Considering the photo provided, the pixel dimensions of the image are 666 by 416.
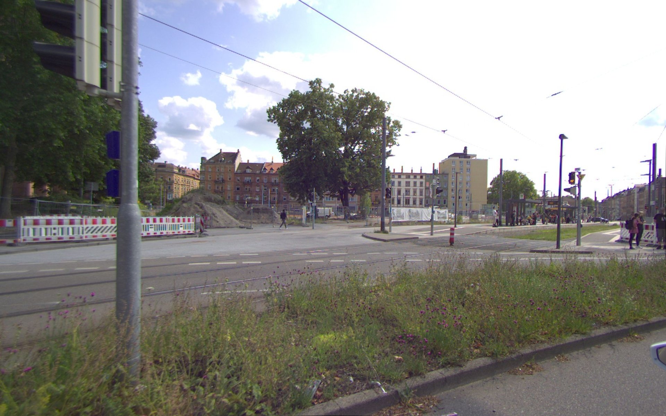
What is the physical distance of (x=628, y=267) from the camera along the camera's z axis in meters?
7.00

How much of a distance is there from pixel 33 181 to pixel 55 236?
6287 cm

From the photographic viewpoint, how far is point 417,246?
45.6 ft

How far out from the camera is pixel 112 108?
2.43 meters

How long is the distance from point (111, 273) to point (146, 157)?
3596 cm

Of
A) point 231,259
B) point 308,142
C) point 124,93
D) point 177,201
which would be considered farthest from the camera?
point 308,142

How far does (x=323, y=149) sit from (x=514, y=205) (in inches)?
992

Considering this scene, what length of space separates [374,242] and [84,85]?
13625 mm

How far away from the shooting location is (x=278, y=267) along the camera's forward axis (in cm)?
838

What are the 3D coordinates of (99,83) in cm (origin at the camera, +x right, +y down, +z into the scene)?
(-177, -92, 256)

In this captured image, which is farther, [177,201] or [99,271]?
[177,201]

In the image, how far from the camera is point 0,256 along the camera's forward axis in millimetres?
9765

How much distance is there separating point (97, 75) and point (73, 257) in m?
9.40

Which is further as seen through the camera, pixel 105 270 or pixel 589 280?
pixel 105 270

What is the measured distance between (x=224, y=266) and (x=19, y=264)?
16.7 feet

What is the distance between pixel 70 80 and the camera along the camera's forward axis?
7.85 ft

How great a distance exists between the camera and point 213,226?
26482mm

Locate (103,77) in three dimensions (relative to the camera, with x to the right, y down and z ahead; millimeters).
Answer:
(-1758, -971, 2583)

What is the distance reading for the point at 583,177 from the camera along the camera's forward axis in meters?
16.5

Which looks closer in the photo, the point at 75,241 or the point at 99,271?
the point at 99,271

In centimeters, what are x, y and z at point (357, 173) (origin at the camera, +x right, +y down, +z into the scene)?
(325, -529, 5112)

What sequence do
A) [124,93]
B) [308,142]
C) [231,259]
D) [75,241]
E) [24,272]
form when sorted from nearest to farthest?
[124,93] < [24,272] < [231,259] < [75,241] < [308,142]

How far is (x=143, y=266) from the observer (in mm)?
8088
